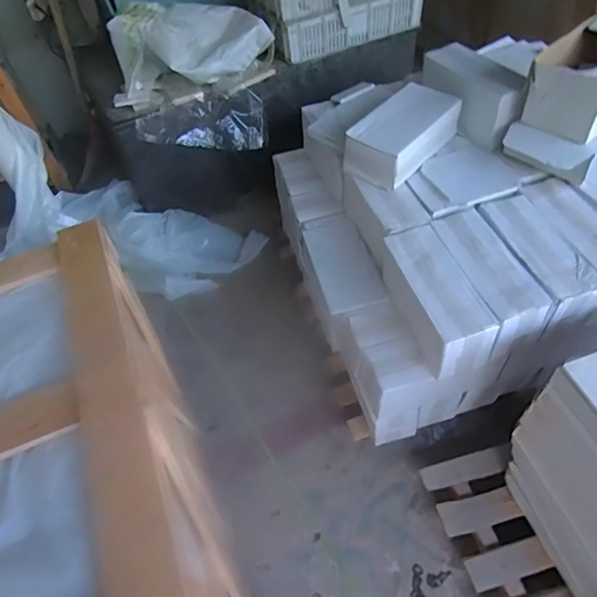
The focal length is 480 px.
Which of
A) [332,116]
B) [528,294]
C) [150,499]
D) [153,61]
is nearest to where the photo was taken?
[150,499]

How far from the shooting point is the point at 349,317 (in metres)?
1.207

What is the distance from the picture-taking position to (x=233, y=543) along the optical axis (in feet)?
4.174

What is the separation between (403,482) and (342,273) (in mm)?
590

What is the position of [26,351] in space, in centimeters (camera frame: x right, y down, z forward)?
(-43.6, 8.5, 76.3)

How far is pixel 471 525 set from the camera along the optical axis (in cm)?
121.8

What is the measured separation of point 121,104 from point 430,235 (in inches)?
47.56

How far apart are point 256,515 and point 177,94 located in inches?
55.80

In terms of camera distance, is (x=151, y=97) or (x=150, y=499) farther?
(x=151, y=97)

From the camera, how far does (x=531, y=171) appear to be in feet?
4.189

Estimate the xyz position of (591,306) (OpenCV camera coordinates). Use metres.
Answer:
(0.635, 0.016, 1.056)

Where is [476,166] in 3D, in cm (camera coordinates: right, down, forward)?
(48.6, -36.3, 131.6)

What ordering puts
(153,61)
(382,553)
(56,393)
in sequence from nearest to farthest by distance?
(56,393) < (382,553) < (153,61)

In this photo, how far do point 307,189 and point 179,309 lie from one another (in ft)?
2.098

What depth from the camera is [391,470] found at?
4.389 feet

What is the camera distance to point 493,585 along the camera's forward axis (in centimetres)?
113.6

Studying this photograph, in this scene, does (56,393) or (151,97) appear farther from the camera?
(151,97)

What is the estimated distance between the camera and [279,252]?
184.8 cm

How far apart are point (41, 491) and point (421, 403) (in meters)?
0.872

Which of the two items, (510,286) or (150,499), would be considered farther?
(510,286)

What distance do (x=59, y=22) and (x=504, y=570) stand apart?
2.367 meters

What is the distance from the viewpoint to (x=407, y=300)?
124.7 centimetres

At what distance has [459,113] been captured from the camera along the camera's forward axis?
1354 mm
